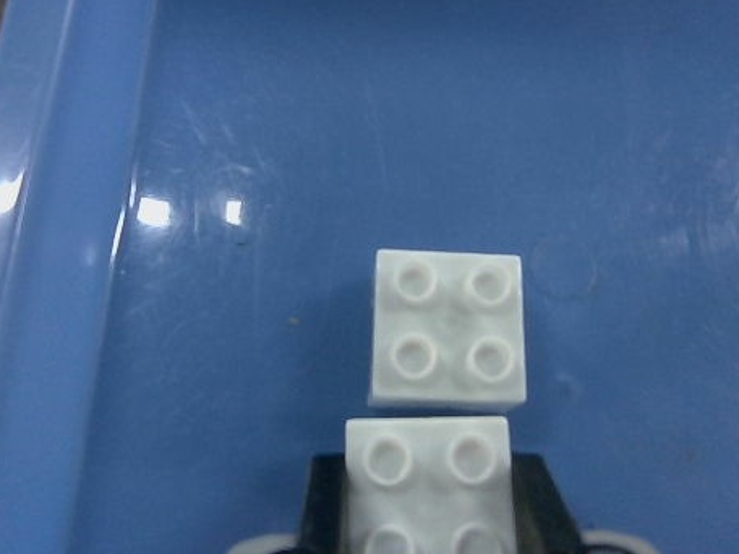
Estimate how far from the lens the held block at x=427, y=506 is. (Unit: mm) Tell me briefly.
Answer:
The estimated depth of the held block at x=427, y=506 from the camera is 138 mm.
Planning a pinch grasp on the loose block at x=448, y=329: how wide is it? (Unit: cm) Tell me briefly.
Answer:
For the loose block at x=448, y=329, the width is 3.2 cm.
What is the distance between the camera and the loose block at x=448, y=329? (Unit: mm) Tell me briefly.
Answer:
From the viewpoint of this photo, the loose block at x=448, y=329 is 156 mm away.
